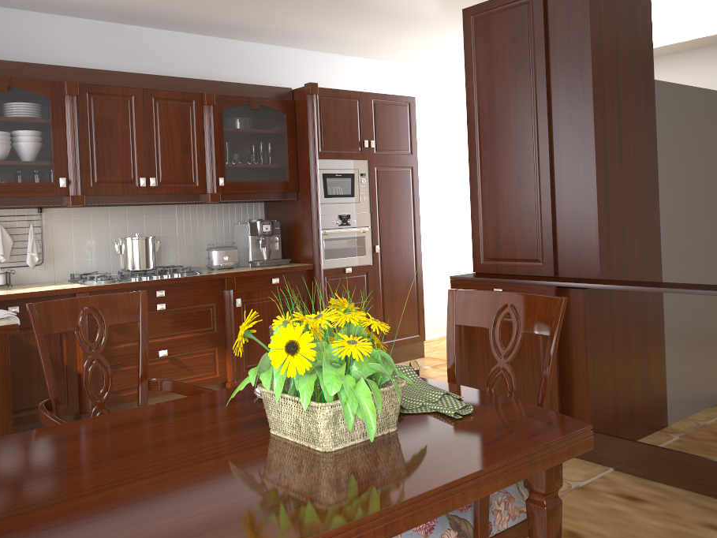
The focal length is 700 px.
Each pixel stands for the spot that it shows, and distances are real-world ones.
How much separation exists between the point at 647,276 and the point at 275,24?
284 centimetres

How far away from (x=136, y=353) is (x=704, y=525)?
2.90 metres

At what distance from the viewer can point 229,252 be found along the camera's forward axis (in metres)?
4.60

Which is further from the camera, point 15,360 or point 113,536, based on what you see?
point 15,360

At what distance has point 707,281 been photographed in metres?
3.87

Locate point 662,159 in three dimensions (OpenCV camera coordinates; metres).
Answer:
(1.54, -0.56, 3.54)

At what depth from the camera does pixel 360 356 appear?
45.2 inches

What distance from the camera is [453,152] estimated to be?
21.2 ft

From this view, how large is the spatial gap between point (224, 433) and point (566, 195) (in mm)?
2432

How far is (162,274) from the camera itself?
432 cm

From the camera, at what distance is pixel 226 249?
15.0 feet

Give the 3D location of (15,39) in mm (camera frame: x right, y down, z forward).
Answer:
(-2034, -1361, 4011)

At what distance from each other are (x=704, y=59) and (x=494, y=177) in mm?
3555

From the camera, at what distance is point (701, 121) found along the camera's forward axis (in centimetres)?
381

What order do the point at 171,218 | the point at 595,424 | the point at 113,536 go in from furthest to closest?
the point at 171,218 > the point at 595,424 > the point at 113,536

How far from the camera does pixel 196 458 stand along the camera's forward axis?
1146 mm

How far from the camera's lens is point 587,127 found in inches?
124

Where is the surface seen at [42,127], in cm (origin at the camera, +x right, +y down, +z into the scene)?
(-172, -77, 371)

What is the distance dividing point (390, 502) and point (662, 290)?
7.09ft

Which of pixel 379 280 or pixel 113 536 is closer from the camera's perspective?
pixel 113 536

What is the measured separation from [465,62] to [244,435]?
2860 millimetres

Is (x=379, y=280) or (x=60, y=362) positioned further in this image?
(x=379, y=280)

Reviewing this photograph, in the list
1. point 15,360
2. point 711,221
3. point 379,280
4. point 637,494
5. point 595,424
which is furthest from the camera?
point 379,280
